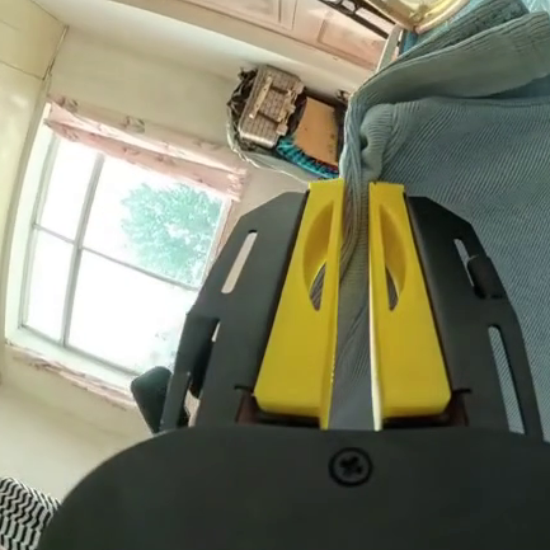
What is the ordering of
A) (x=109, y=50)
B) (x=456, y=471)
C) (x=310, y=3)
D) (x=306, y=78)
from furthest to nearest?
1. (x=109, y=50)
2. (x=306, y=78)
3. (x=310, y=3)
4. (x=456, y=471)

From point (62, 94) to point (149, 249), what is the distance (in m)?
1.939

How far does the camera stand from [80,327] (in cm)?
434.5

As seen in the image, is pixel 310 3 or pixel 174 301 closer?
pixel 310 3

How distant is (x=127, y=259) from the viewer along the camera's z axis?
4009mm

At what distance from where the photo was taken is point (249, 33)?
2.012 m

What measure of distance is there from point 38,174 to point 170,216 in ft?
5.809

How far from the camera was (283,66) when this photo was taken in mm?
2297

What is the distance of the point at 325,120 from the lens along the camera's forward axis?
2.658 metres

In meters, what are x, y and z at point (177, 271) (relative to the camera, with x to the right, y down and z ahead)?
(-1.097, -0.018, 3.992)

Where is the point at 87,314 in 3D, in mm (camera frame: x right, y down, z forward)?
(-2367, 573, 4282)

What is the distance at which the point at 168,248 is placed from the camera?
3.915 meters

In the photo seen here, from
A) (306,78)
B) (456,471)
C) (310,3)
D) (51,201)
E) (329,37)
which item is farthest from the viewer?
(51,201)

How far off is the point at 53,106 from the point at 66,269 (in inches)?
75.26

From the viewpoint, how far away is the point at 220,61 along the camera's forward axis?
8.766 feet

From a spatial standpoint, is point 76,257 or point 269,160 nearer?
point 269,160

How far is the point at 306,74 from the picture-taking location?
2290 millimetres

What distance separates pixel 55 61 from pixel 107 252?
86.30 inches

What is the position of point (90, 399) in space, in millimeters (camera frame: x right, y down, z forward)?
(-2279, 1585, 4095)

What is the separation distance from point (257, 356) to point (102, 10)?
3341mm

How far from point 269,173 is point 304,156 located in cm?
73.1

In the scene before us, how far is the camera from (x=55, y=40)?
2.911m
